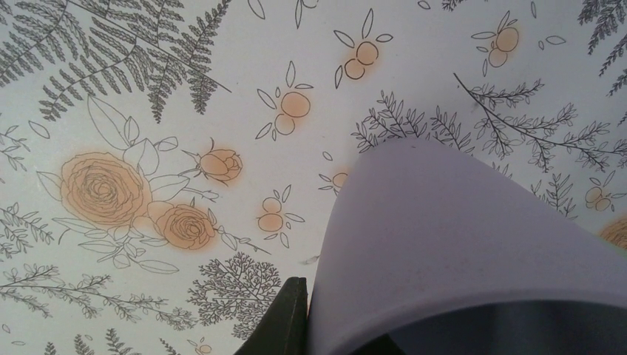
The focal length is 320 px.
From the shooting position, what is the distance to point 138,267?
169 millimetres

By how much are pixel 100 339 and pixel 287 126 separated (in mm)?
173

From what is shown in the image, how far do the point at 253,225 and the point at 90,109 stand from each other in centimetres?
8.8

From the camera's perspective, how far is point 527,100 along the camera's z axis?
14.8 centimetres

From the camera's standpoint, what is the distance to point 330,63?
13.3 cm

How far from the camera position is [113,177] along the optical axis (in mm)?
146

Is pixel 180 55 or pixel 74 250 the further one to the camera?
pixel 74 250

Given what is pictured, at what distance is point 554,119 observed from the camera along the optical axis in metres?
0.15

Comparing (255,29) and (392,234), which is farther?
(255,29)

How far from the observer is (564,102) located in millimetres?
149

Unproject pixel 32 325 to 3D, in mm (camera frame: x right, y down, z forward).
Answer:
(-161, 83, 180)

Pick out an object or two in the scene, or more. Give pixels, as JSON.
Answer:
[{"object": "lavender cup", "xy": [458, 237]}]

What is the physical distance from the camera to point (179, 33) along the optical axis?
0.406ft

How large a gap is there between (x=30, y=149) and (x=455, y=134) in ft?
0.63

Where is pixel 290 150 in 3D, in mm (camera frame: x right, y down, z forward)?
(-11, -14, 148)

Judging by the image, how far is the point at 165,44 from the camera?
0.410ft

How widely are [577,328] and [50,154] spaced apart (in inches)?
8.19

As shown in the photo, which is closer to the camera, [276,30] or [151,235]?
[276,30]
